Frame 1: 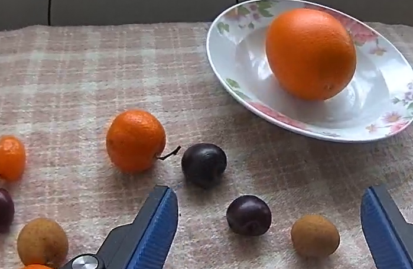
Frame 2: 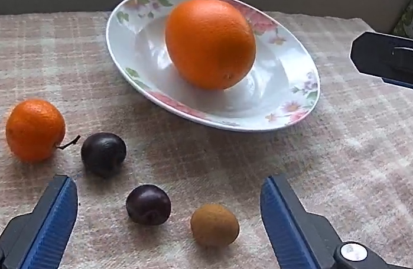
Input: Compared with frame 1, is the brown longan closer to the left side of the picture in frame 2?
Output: Yes.
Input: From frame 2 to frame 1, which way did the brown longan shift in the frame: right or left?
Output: Right.
